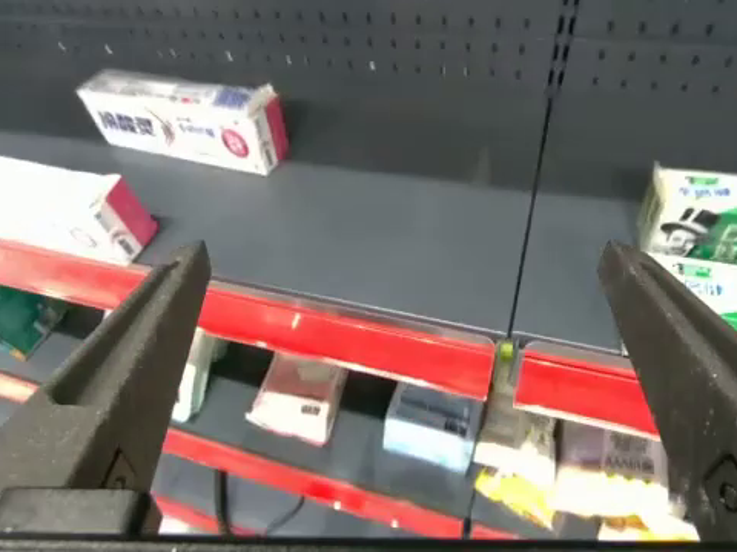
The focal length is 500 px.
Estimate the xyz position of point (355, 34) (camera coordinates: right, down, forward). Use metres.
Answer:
(-0.013, -0.247, 0.512)

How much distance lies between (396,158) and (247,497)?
83.6 centimetres

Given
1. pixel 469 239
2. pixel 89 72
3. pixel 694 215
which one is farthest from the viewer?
pixel 89 72

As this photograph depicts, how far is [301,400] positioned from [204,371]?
0.578 feet

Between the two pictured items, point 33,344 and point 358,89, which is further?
point 33,344

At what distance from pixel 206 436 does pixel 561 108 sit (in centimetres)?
62.8

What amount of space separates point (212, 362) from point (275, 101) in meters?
0.511

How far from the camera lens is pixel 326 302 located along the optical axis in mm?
356

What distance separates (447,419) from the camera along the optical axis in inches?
26.63

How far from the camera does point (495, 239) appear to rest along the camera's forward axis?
37.9cm

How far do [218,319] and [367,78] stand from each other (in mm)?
312

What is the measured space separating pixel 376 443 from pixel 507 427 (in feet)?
0.589

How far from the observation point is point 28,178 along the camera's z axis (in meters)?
0.394

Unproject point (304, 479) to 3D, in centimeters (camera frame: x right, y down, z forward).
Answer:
(-8.9, 28.6, 70.7)

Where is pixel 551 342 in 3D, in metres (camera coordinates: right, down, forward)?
(0.115, 0.042, 0.315)

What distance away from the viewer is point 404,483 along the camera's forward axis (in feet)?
2.203

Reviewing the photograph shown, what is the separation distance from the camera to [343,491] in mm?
688

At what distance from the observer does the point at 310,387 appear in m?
0.729

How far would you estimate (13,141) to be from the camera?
1.837 ft

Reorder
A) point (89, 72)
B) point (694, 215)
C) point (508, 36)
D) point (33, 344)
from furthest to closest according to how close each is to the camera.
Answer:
point (33, 344) → point (89, 72) → point (508, 36) → point (694, 215)

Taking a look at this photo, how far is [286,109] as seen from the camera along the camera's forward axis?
52.8 centimetres

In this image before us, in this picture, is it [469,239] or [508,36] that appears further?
[508,36]

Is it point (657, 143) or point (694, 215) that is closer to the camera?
point (694, 215)
